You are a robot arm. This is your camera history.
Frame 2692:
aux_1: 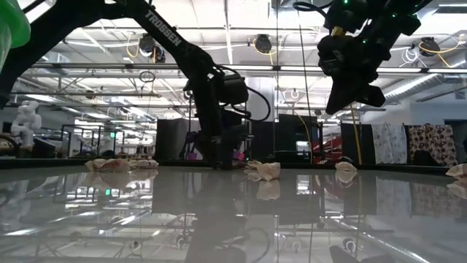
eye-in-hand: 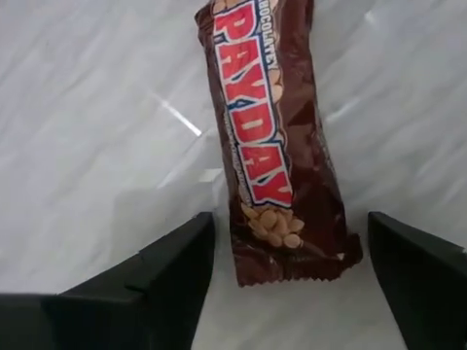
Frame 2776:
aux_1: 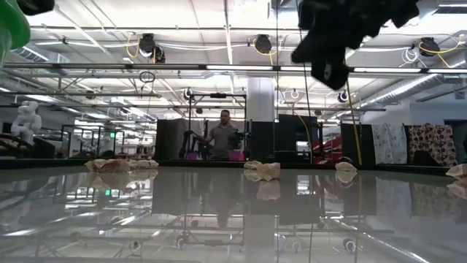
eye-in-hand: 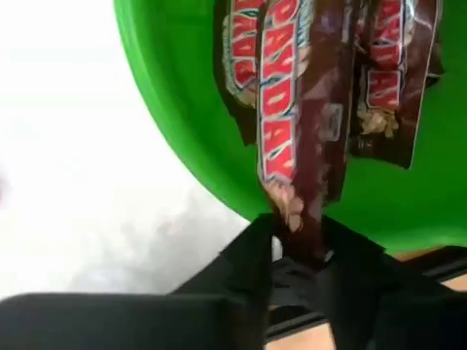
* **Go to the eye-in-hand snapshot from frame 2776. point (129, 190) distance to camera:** 25.5 cm
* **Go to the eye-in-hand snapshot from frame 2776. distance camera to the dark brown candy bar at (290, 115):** 7.5 cm
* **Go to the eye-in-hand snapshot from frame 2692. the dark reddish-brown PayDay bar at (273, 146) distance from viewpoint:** 7.3 cm
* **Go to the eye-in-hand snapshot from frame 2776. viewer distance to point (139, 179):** 25.1 cm
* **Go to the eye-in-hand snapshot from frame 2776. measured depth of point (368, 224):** 11.0 cm
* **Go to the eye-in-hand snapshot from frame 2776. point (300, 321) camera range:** 28.8 cm
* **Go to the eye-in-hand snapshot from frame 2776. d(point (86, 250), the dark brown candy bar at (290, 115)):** 25.7 cm
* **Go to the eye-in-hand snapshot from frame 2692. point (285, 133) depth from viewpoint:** 7.2 cm
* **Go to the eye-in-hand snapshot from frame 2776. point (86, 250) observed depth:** 27.8 cm
